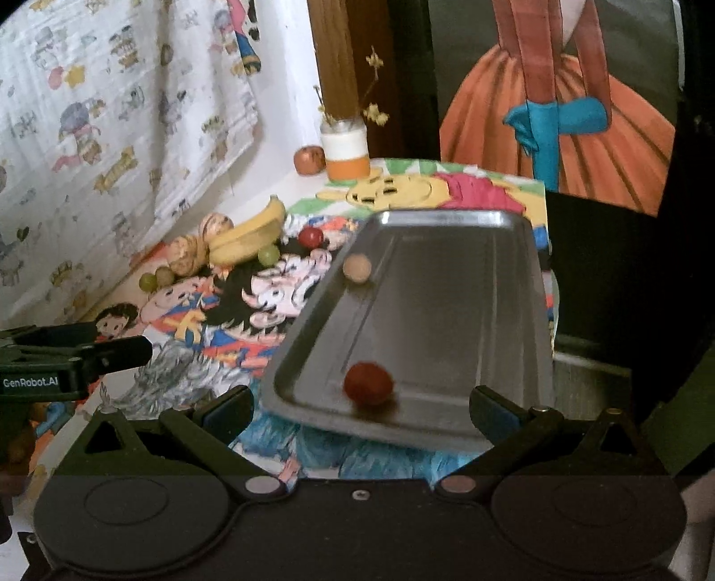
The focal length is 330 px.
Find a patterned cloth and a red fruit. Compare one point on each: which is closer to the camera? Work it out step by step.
Patterned cloth: at (128, 103), depth ≈ 28.3 cm
Red fruit: at (368, 384), depth ≈ 21.0 cm
Compare the depths: 21.0 < 28.3
Closer: red fruit
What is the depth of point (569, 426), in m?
0.07
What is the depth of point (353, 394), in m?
0.21
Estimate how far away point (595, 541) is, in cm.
3.1
